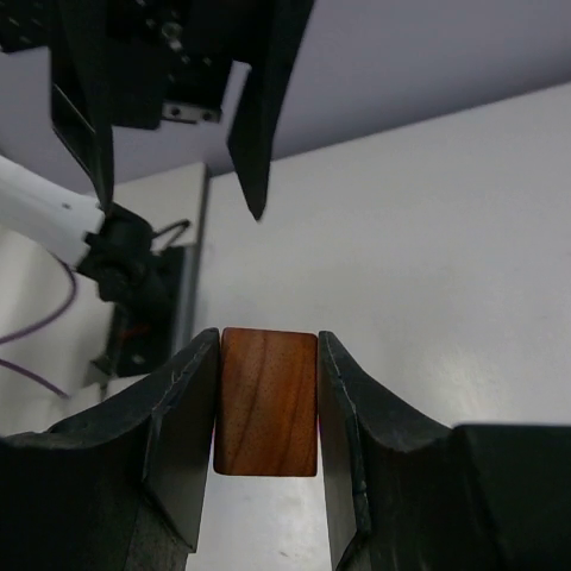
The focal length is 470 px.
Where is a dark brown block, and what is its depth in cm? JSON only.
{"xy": [267, 437], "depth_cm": 13.1}
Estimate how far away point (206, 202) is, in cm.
73.6
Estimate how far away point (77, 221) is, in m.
0.473
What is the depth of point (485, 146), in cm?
62.9
